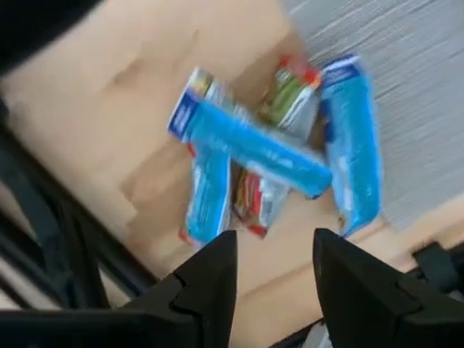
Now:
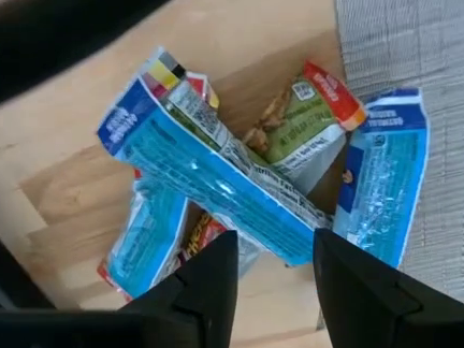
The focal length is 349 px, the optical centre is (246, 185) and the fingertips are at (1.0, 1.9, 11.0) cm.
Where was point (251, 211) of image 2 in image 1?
[272, 158]
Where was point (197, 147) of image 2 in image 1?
[229, 122]
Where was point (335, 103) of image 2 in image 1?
[303, 76]
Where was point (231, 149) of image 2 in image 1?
[248, 121]
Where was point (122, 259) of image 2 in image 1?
[196, 215]
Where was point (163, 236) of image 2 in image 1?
[219, 192]
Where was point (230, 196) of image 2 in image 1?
[256, 150]
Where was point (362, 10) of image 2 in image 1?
[306, 15]
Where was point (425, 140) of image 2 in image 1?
[366, 83]
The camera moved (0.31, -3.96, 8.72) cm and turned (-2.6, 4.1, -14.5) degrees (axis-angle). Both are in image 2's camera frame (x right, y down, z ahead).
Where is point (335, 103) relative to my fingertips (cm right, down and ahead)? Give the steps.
Match in image 1: (303, 76)
Lens distortion: small
Corrected for the turn = (303, 76) rotated by (2.6, -4.1, 14.5) degrees = (306, 75)
Disparity in x = 306 - 335 = -29 px
Pixels from centre = 306 - 246 = 60 px
Depth = (focal length * move right - pixels from centre * move ahead) / disparity = (349 * 0.31 - 60 * 8.72) / (-29) = (108.19 - 523.2) / (-29) = -415.01 / (-29) = 14.3 cm
Right of the camera = (x - centre x) * depth / focal length = (335 - 246) * 14.3 / 349 = 3.6 cm
Down from the camera = (y - centre y) * depth / focal length = (103 - 185) * 14.3 / 349 = -3.4 cm
Offset = (right, down, depth) - fingertips = (3.6, -3.4, 14.3) - (1.0, 1.9, 11.0) = (2.6, -5.3, 3.3) cm
Between the fingers? no
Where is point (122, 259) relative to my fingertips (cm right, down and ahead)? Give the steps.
Match in image 1: (196, 215)
Lens distortion: small
Corrected for the turn = (196, 215) rotated by (2.6, -4.1, 14.5) degrees = (167, 183)
Disparity in y = 183 - 259 = -76 px
Pixels from centre = 183 - 185 = -2 px
Depth = (focal length * move down - pixels from centre * move ahead) / disparity = (349 * (-3.96) - (-2) * 8.72) / (-76) = (-1382.04 - (-17.44)) / (-76) = -1364.6 / (-76) = 18.0 cm
Right of the camera = (x - centre x) * depth / focal length = (122 - 246) * 18.0 / 349 = -6.4 cm
Down from the camera = (y - centre y) * depth / focal length = (259 - 185) * 18.0 / 349 = 3.8 cm
Offset = (right, down, depth) - fingertips = (-6.4, 3.8, 18.0) - (1.0, 1.9, 11.0) = (-7.4, 1.9, 7.0) cm
Between the fingers? no
